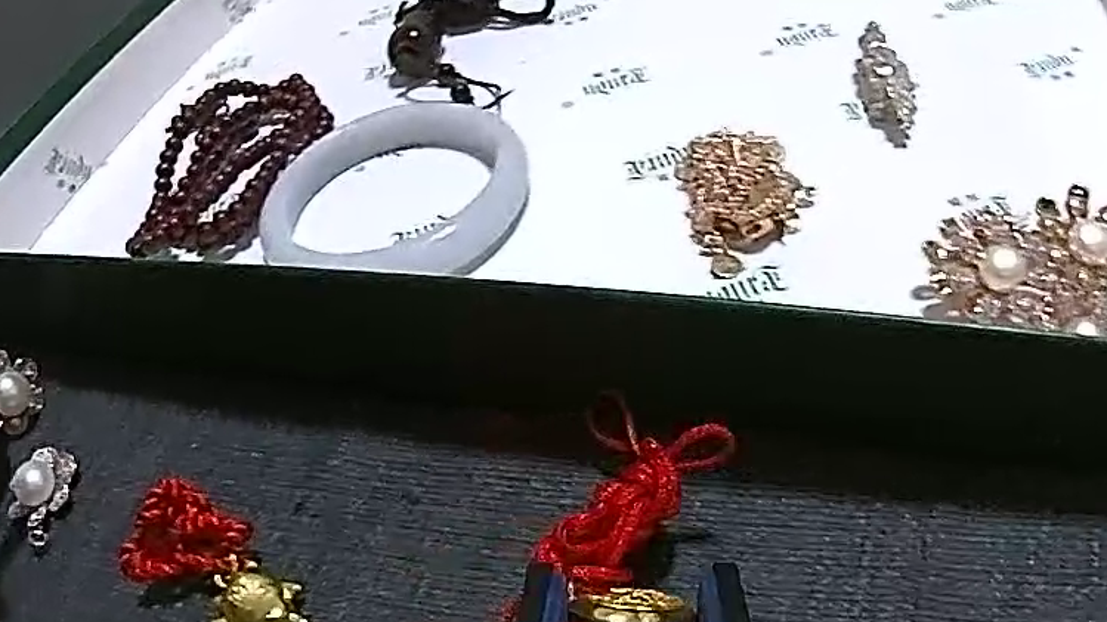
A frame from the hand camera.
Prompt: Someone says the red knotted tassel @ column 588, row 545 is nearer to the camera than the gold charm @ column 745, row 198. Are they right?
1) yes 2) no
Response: 1

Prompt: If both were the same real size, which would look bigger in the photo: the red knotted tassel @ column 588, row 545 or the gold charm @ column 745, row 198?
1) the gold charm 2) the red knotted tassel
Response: 2

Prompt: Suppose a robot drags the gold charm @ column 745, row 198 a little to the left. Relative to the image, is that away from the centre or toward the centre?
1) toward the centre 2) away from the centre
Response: 1

